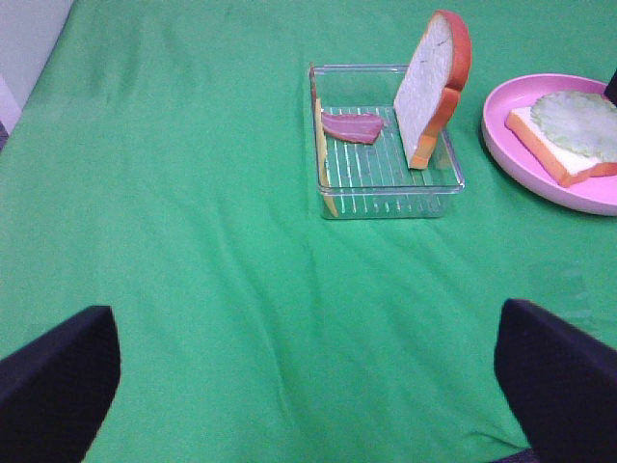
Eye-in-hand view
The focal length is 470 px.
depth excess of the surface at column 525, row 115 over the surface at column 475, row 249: 0.09 meters
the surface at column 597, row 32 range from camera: 0.70 meters
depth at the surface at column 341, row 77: 0.55 meters
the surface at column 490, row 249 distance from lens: 0.44 meters
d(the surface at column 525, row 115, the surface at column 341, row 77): 0.21 meters
